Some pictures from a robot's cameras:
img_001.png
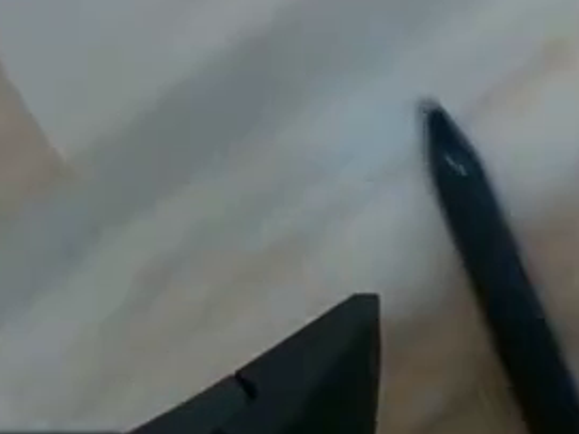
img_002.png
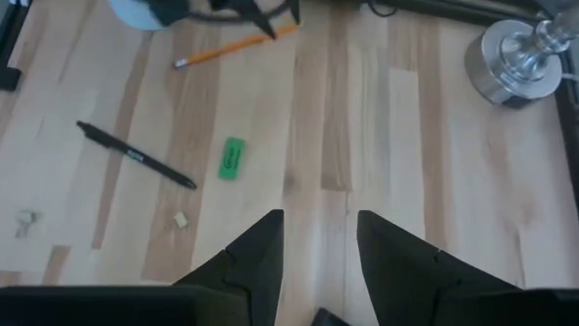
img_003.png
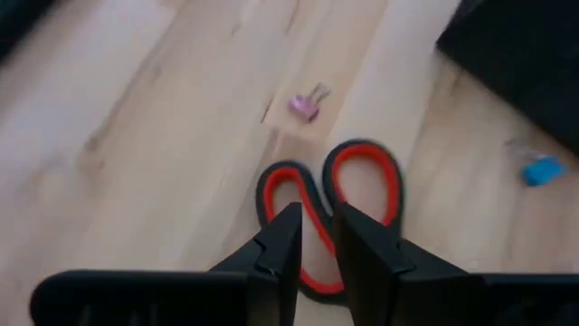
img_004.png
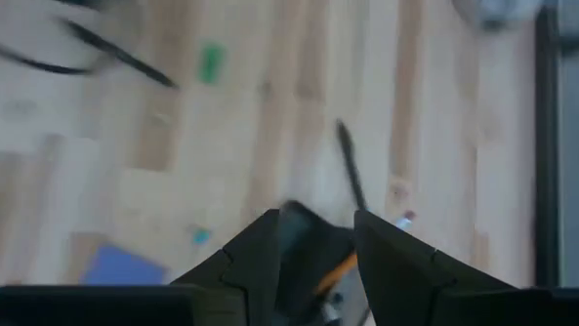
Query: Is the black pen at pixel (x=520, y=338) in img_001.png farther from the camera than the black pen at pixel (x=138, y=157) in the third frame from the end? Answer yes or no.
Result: no
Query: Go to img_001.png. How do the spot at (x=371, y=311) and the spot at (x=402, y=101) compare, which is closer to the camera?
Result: the spot at (x=371, y=311)
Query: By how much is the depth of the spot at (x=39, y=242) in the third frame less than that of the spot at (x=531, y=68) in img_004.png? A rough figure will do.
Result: 32 cm
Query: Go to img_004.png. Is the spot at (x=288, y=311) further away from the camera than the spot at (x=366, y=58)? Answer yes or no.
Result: no
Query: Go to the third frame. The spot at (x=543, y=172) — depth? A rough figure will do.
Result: 14 cm
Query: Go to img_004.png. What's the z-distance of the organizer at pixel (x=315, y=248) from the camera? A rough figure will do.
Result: 37 cm
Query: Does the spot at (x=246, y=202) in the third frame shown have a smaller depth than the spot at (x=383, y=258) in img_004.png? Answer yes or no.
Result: no
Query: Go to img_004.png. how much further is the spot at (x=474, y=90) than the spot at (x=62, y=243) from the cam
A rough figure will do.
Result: 12 cm
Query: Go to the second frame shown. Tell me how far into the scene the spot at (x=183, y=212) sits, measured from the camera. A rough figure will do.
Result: 34 cm
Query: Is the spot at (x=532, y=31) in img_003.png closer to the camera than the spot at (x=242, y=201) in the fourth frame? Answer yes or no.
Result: yes
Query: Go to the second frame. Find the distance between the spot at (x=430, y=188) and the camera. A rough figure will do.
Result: 40 cm
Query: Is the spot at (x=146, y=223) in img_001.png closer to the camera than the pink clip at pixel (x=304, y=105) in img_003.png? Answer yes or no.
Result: yes
